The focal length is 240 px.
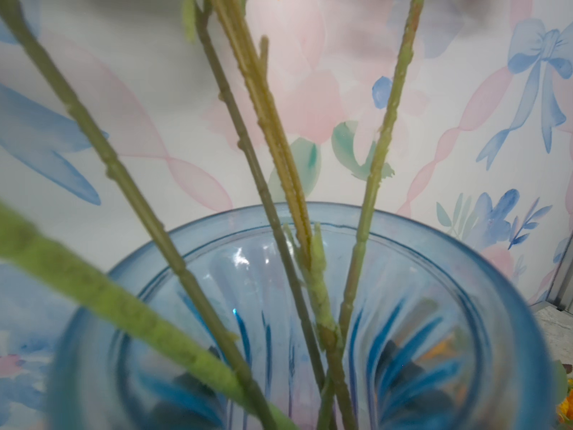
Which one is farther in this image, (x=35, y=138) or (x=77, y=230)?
(x=77, y=230)

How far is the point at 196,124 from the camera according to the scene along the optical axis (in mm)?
189

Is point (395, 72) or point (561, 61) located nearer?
point (395, 72)

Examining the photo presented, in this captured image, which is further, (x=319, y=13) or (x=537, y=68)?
(x=537, y=68)

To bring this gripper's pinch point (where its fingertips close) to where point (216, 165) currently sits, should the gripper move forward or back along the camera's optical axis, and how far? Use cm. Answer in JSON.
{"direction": "forward", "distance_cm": 10.9}

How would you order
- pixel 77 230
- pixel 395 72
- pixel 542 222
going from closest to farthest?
pixel 77 230
pixel 395 72
pixel 542 222

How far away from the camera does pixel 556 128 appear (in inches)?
12.91

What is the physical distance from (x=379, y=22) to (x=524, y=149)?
284 millimetres

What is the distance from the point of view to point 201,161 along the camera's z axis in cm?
19.7

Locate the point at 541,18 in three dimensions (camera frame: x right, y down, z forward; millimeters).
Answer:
(294, -211, 265)

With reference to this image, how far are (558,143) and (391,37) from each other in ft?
1.111

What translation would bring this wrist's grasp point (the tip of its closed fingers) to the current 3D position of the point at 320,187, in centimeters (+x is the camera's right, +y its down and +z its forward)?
(2.9, -7.8, 14.5)

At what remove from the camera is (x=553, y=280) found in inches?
18.06

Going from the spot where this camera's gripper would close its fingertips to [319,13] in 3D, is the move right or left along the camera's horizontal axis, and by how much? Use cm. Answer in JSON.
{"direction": "right", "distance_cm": 2.2}

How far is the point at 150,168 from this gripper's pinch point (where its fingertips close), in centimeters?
16.6

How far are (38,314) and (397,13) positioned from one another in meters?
0.372

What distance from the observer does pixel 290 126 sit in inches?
8.35

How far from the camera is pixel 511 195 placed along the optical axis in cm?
34.0

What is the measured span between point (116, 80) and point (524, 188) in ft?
1.657

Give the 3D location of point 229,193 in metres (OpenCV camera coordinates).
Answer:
(-0.049, -0.017, 0.211)

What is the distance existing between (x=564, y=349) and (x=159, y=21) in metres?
0.627

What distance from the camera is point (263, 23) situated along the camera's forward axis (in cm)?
18.5

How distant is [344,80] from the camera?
0.216 metres

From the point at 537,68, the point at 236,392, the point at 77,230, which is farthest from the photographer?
the point at 537,68

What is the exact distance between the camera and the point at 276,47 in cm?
19.2

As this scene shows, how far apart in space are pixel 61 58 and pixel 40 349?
199 mm

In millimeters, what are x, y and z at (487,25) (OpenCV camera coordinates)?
(213, -187, 246)
